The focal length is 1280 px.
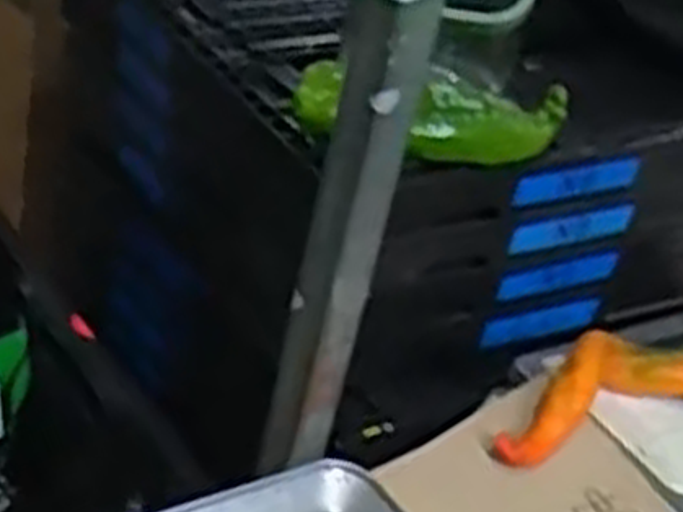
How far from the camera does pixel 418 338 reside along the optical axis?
871mm

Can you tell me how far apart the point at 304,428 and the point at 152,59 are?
12.74 inches

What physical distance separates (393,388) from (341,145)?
0.237 m

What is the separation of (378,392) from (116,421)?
0.220 meters

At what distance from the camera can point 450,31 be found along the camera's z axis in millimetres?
810

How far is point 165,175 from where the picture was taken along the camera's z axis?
0.954m

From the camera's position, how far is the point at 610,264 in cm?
92.4

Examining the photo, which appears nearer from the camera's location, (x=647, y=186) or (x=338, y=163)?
(x=338, y=163)

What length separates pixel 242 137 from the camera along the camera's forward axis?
86.8 cm

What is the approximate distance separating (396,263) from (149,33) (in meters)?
0.285

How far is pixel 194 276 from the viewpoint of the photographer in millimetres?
956

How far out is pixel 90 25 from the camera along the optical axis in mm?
1009

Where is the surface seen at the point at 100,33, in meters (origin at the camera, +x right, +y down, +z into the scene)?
(-0.188, -0.175, 0.999)

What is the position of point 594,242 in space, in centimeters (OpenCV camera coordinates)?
(16.3, -0.8, 89.8)

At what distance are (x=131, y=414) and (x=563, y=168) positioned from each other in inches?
14.49

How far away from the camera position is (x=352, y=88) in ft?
2.270

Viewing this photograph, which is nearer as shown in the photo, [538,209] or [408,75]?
[408,75]

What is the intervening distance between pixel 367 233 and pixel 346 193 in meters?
0.027

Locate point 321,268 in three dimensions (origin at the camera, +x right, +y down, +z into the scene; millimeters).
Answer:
(-12, 7, 745)

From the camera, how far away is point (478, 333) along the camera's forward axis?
0.900m
